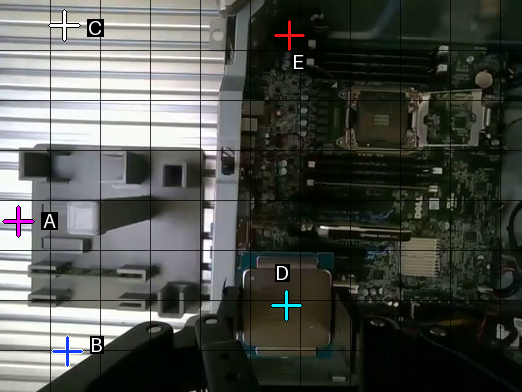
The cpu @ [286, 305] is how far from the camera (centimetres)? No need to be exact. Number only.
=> 15
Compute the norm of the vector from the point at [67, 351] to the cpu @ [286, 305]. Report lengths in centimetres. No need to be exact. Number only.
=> 41
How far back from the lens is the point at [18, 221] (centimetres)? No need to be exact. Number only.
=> 42
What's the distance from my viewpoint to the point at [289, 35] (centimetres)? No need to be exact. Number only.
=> 37
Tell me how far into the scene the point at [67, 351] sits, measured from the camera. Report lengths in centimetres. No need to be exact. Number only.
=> 42
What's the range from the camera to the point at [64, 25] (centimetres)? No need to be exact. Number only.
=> 40
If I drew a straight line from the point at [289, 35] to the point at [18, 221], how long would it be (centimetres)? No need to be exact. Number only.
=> 41
